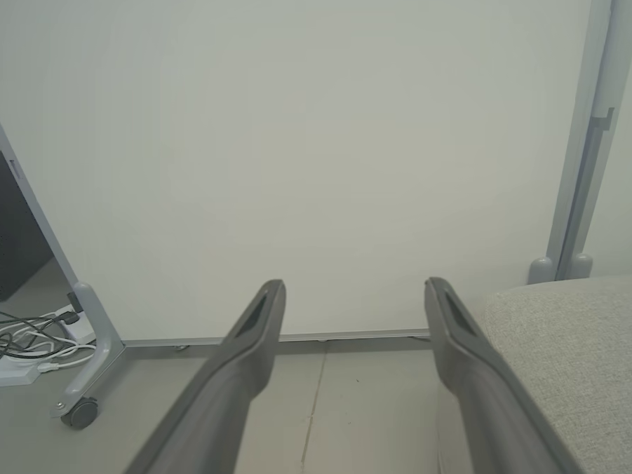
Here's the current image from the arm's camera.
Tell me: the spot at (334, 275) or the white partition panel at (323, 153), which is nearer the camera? white partition panel at (323, 153)
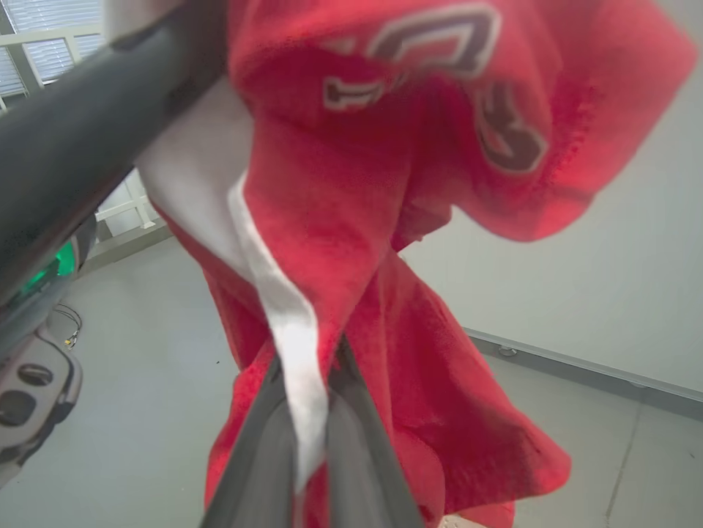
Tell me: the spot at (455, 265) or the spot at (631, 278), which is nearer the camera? spot at (631, 278)
